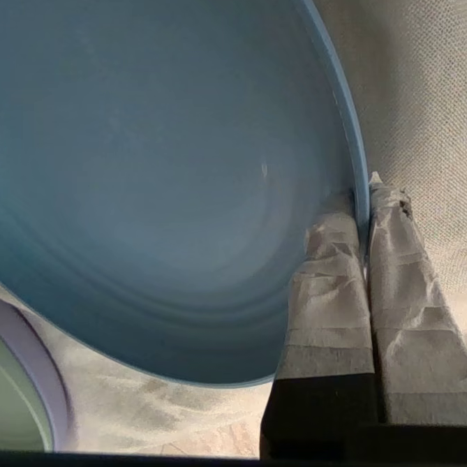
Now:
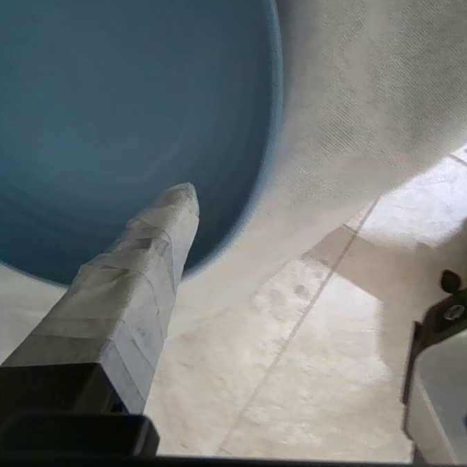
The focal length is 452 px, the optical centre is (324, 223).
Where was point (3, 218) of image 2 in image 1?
[85, 297]
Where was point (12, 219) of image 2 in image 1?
[93, 298]
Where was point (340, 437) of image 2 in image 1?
out of view
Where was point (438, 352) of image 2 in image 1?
out of view
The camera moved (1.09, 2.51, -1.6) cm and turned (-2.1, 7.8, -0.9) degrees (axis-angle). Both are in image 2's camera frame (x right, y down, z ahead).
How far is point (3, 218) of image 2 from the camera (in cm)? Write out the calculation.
In image 1: (85, 297)
Lens distortion: small
With the camera's turn undone = (85, 297) rotated by (2.1, -7.8, 0.9) degrees = (0, 281)
Shift in y = 281 − 218 = 63 px
Pixels from centre = 281 − 223 = 58 px
Depth = (focal length × move down − pixels from centre × move ahead) ÷ shift = (452 × 2.51 − 58 × (-1.6)) ÷ 63 = (1134.52 − (-92.8)) ÷ 63 = 1227.32 ÷ 63 = 19.5 cm
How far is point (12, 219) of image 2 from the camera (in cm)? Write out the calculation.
In image 1: (93, 298)
Lens distortion: small
With the camera's turn undone = (93, 298) rotated by (2.1, -7.8, 0.9) degrees = (9, 282)
Shift in y = 282 − 219 = 63 px
Pixels from centre = 282 − 223 = 59 px
Depth = (focal length × move down − pixels from centre × move ahead) ÷ shift = (452 × 2.51 − 59 × (-1.6)) ÷ 63 = (1134.52 − (-94.4)) ÷ 63 = 1228.92 ÷ 63 = 19.5 cm
